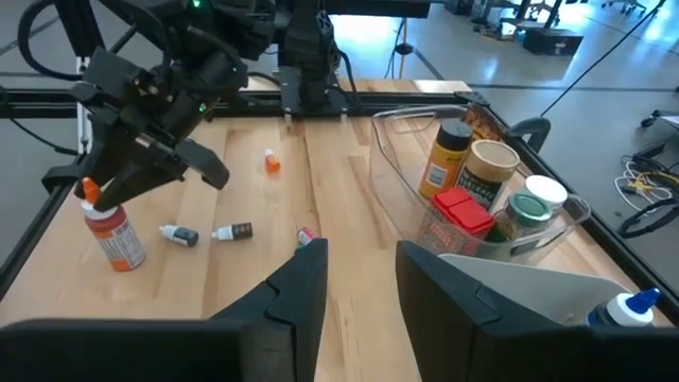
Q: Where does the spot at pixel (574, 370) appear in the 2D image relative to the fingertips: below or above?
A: The spot at pixel (574, 370) appears below the fingertips in the 2D image.
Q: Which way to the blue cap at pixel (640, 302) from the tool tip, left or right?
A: For the blue cap at pixel (640, 302), it's right.
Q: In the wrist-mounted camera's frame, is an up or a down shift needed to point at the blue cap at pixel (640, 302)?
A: That's a move down.
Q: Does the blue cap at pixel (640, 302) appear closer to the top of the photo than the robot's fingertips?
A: No.
